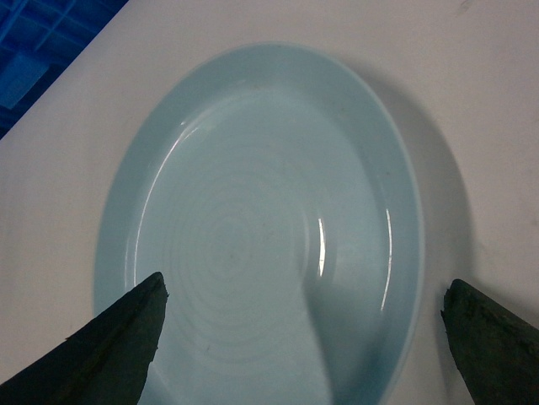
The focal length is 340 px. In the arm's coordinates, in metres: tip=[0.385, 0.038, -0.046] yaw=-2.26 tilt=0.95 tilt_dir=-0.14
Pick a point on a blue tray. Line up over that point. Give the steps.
Blue tray: at (260, 220)
Spot straight below the gripper: (346, 288)
Error right in the picture ≈ -0.040 m
Error up in the picture ≈ 0.029 m
Picture right, in the arm's axes = (cos(yaw), sin(yaw)) = (cos(-2.26), sin(-2.26)) = (-0.636, -0.772)
Picture up, in the arm's axes = (-sin(yaw), cos(yaw)) = (0.772, -0.636)
Move = error right · picture right + error up · picture up = -0.040 · (-0.636, -0.772) + 0.029 · (0.772, -0.636) = (0.048, 0.012) m
Goal = tip + move = (0.385, 0.038) + (0.048, 0.012) = (0.433, 0.050) m
Distance to move = √(0.048² + 0.012²) = 0.049 m
Already lined up (within 0.02 m)? 0.049 ≥ 0.02, so no
